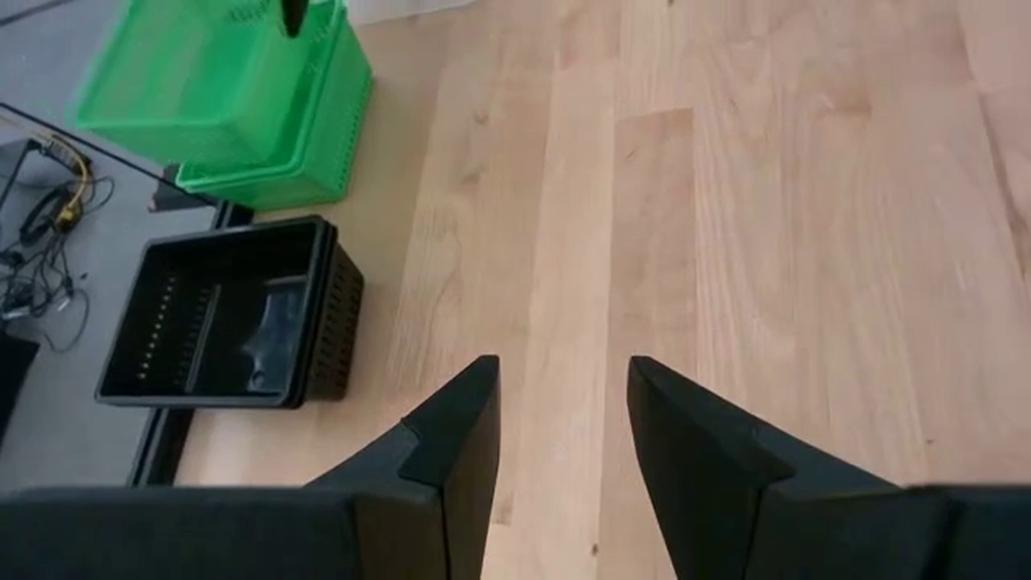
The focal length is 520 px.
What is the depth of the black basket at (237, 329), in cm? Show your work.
True size ≈ 15.9 cm
Opposite edges: (124, 312), (358, 312)
Size in pixels = 358 − 124 = 234 px
Depth = focal length × true size ÷ size in pixels = 520 × 15.9 ÷ 234 = 35.3 cm
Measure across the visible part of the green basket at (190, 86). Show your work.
True size ≈ 13.5 cm
Opposite edges: (87, 81), (297, 81)
Size in pixels = 297 − 87 = 210 px
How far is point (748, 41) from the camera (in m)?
0.32
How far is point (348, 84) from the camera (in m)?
0.40
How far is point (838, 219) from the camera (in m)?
0.27
